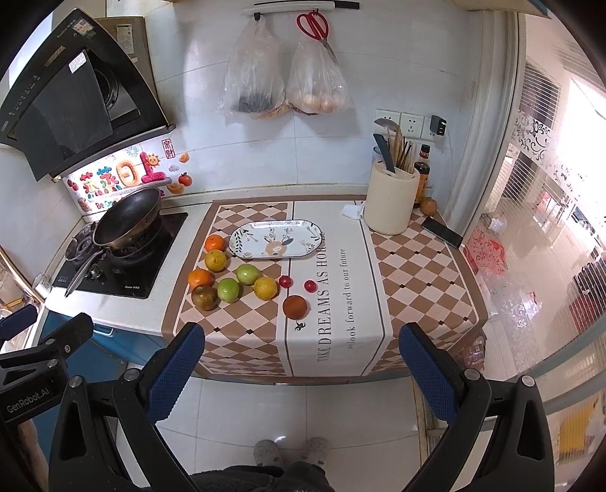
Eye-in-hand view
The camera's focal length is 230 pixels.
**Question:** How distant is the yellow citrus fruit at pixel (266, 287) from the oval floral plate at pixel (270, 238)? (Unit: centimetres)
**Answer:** About 20.6 cm.

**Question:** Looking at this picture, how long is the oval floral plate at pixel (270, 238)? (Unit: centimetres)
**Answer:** That's around 27.6 cm.

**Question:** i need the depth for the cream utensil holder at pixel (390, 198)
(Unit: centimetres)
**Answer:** That's 61.4 cm.

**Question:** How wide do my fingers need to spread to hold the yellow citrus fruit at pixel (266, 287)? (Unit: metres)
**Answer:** Probably around 0.058 m.

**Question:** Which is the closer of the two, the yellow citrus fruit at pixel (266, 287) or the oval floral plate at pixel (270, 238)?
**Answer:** Going with the yellow citrus fruit.

